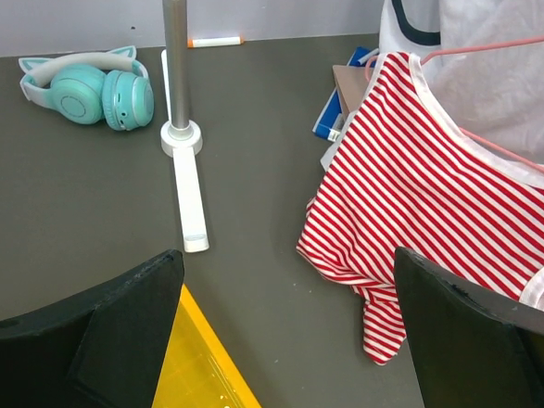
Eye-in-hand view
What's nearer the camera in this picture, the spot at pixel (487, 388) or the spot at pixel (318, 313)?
The spot at pixel (487, 388)
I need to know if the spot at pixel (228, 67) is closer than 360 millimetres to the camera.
No
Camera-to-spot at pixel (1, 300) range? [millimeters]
412 millimetres
